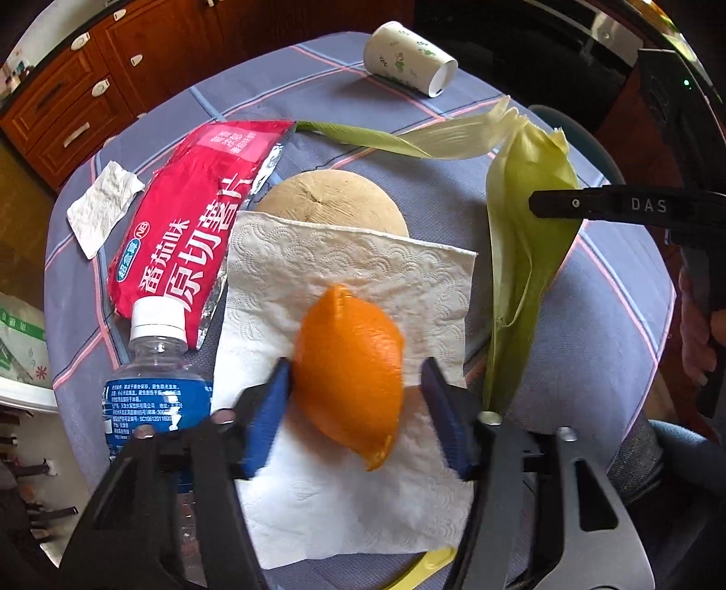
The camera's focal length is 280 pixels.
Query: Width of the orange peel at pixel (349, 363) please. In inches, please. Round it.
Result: About 2 inches.
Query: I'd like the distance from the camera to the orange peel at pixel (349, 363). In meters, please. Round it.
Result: It's 0.10 meters away.
